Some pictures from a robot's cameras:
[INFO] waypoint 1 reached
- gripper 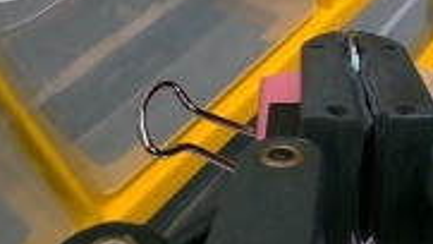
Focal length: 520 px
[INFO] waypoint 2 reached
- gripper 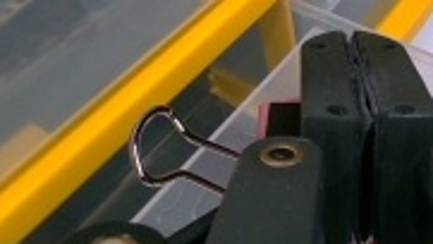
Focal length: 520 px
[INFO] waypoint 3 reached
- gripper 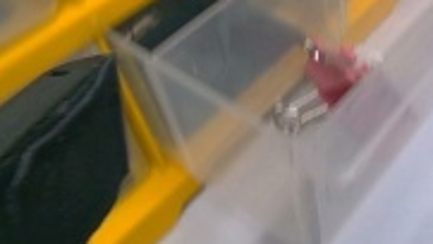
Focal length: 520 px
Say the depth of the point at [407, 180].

24.3 cm.

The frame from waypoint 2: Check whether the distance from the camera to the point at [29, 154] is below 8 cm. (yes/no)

No.

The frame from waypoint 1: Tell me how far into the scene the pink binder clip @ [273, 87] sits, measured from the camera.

12.1 cm.

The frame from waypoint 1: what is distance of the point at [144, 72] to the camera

16.1 cm.

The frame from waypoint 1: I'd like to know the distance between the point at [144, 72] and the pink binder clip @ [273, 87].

5.4 cm.

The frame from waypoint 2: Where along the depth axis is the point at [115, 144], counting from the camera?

15.3 cm.

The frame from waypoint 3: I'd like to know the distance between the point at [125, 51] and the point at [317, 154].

7.8 cm.

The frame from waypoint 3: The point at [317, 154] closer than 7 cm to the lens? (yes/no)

No.

